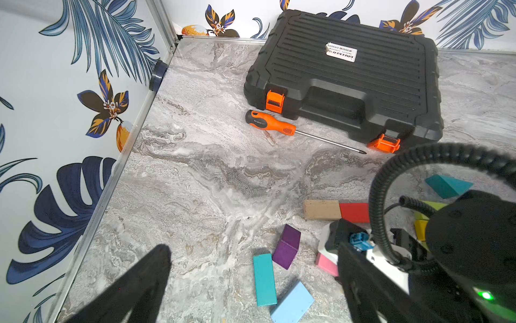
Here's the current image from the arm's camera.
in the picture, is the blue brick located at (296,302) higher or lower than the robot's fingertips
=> The blue brick located at (296,302) is lower in the picture.
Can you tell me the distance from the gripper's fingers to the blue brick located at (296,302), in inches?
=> Looks like 9.1in.
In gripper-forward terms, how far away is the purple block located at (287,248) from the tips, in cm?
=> About 12.4cm.
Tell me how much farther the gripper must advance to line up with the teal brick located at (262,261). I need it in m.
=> Looks like 0.117m.
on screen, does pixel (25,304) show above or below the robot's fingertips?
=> In the shot, pixel (25,304) is below the robot's fingertips.
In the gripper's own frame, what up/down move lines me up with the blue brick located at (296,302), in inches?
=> The up/down move of the end effector in its own frame that lines it up with the blue brick located at (296,302) is 8.2in down.
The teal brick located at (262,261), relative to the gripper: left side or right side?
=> Looks like right.
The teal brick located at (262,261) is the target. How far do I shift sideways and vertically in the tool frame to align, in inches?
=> Move the gripper 0.5in to the right and 7.1in down.
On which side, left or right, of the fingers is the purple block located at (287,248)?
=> I'd say right.
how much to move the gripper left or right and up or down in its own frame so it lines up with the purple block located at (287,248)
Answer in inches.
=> You'd move 2.0in to the right and 6.4in down.
